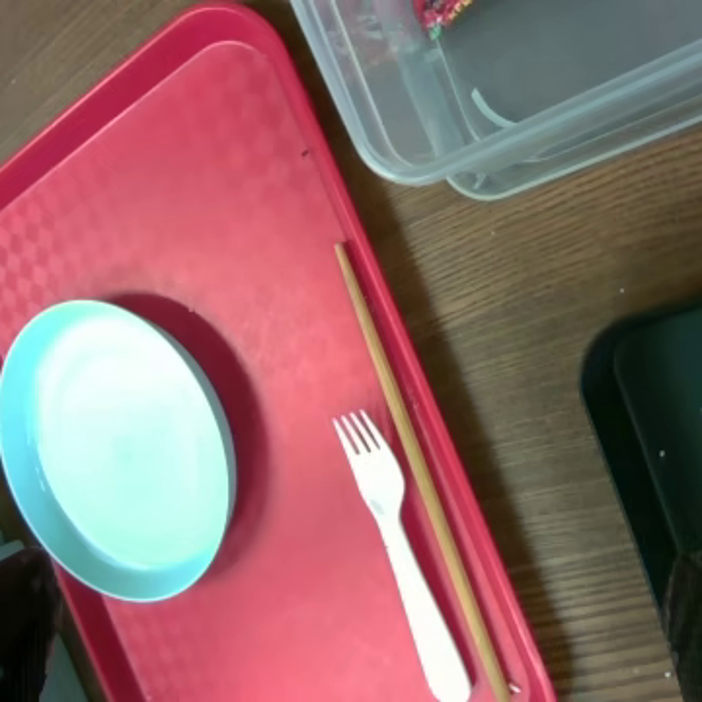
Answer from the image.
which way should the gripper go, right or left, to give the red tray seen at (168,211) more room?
Right
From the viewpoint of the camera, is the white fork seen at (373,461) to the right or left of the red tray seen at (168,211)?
Right
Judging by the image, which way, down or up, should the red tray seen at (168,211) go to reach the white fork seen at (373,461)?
Down
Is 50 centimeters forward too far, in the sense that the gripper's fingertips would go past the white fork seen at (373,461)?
Yes
